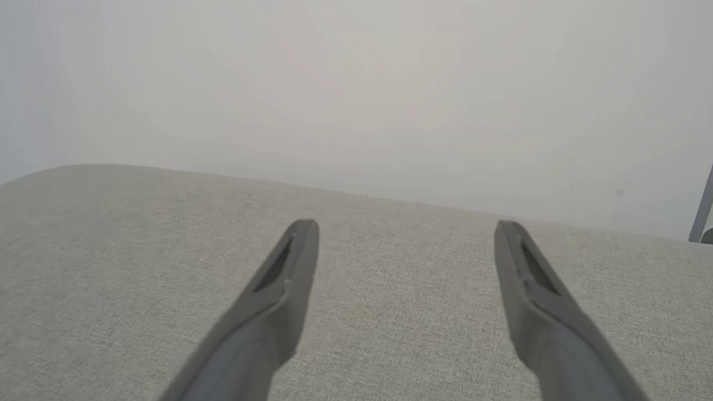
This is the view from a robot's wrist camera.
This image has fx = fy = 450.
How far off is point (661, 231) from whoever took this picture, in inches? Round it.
24 inches

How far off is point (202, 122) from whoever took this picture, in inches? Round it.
30 inches

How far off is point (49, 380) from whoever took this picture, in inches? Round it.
12 inches

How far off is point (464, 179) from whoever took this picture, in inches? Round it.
26 inches

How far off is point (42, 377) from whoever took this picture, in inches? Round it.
12 inches

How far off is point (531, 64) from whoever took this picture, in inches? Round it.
22 inches

